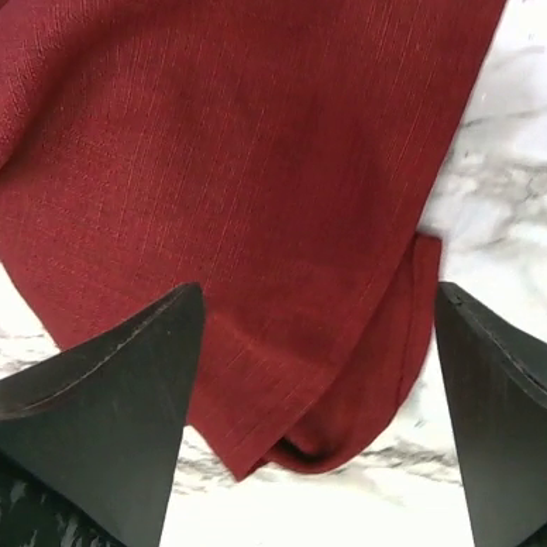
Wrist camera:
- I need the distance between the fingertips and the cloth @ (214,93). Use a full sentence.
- The cloth @ (214,93) sits 8.2 centimetres from the gripper's fingertips.
